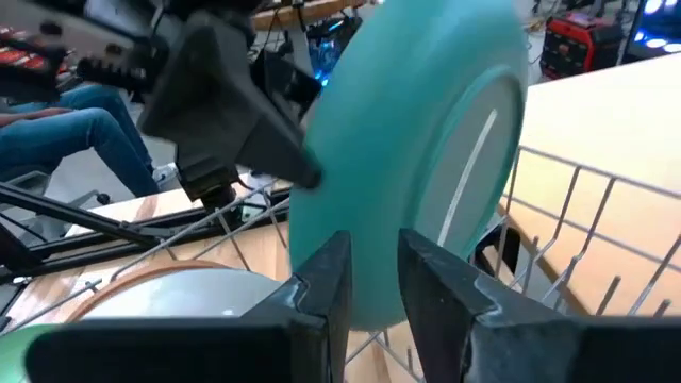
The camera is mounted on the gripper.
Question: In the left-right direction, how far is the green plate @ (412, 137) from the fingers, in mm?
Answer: 22 mm right

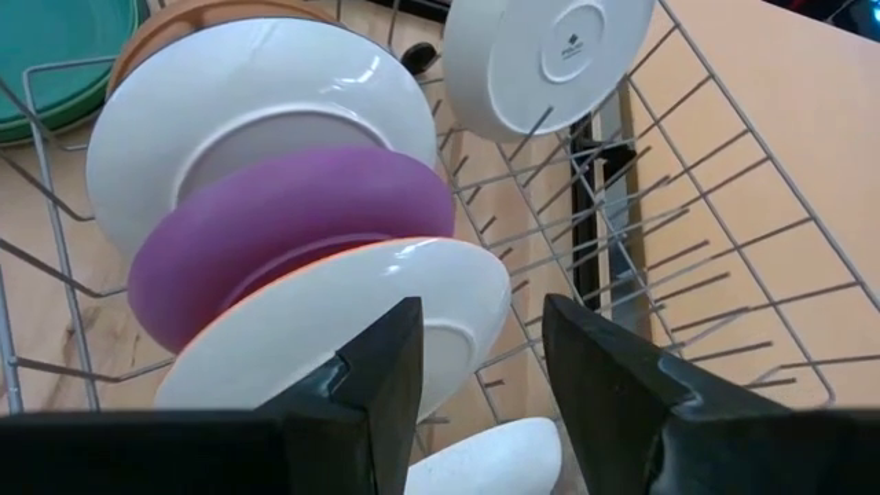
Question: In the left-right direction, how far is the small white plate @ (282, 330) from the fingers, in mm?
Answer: 75 mm left

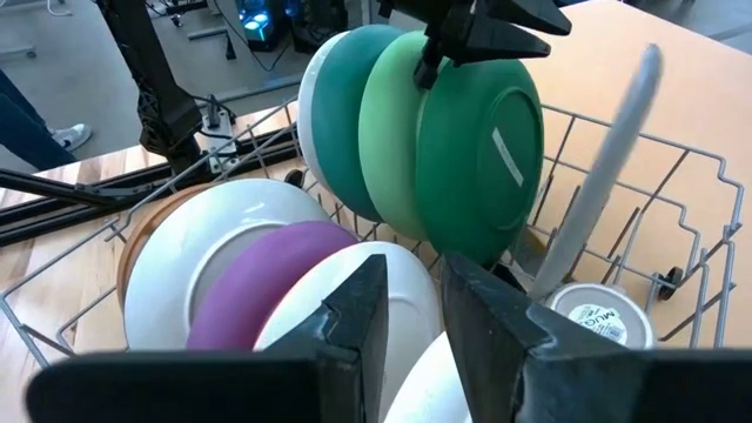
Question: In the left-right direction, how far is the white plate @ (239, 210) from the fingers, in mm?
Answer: 124 mm left

